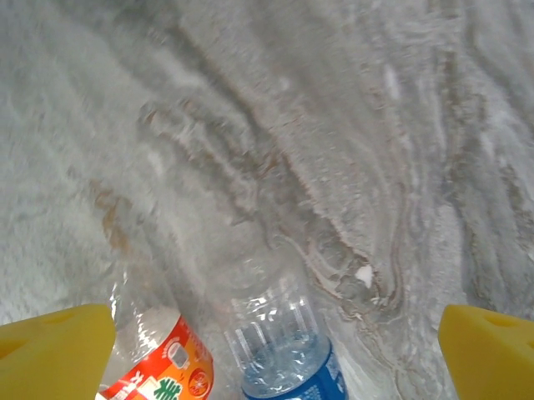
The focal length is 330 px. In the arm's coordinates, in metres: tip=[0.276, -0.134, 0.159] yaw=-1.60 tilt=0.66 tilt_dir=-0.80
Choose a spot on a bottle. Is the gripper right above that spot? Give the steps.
Bottle: pixel (259, 292)
Where the gripper would land: (174, 254)
Error right in the picture ≈ 0.062 m
Error up in the picture ≈ -0.032 m
Picture right, in the arm's axes = (cos(yaw), sin(yaw)) = (cos(-1.60), sin(-1.60)) = (-0.029, -1.000)
Picture up, in the arm's axes = (-sin(yaw), cos(yaw)) = (1.000, -0.029)
Move = error right * picture right + error up * picture up = 0.062 * (-0.029, -1.000) + (-0.032) * (1.000, -0.029) = (-0.034, -0.061) m
New position = tip + move = (0.276, -0.134) + (-0.034, -0.061) = (0.242, -0.195) m
Length of the move = sqrt((-0.034)^2 + (-0.061)^2) = 0.070 m
Lined up (within 0.02 m)? 0.070 >= 0.02, so no
